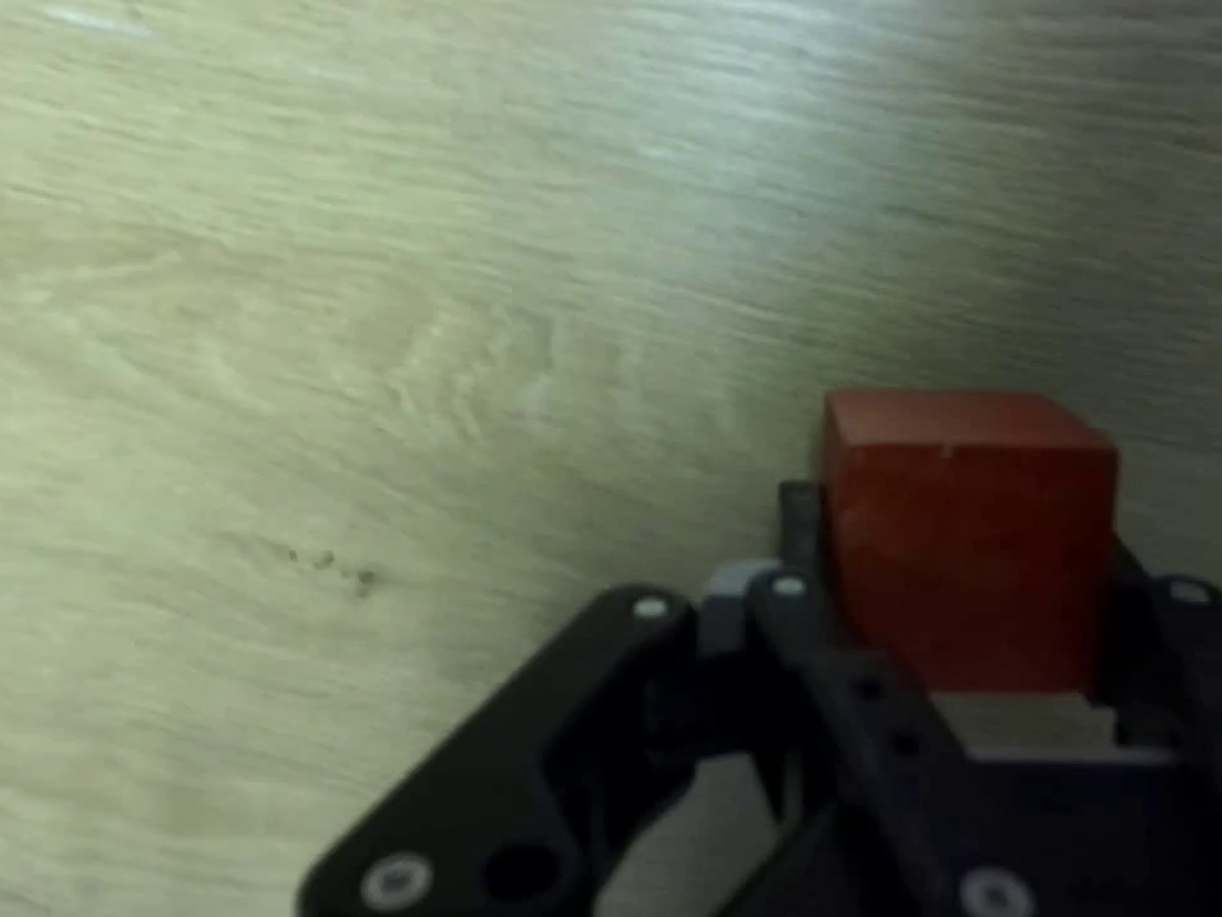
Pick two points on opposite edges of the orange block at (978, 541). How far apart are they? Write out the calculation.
Actual span ≈ 4.2 cm
Edge pixels: (831, 539), (1109, 544)
Span in pixels = √((1109 − 831)² + (544 − 539)²) = 278 px
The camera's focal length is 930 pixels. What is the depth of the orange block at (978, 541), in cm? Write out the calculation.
Distance = focal length × actual span ÷ span in pixels = 930 × 4.2 ÷ 278 = 14.1 cm
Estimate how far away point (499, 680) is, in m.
0.223
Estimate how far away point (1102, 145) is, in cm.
19.2
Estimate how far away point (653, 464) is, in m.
0.211
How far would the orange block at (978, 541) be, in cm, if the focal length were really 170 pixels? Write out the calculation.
Distance = focal length × actual span ÷ span in pixels = 170 × 4.2 ÷ 278 = 2.6 cm
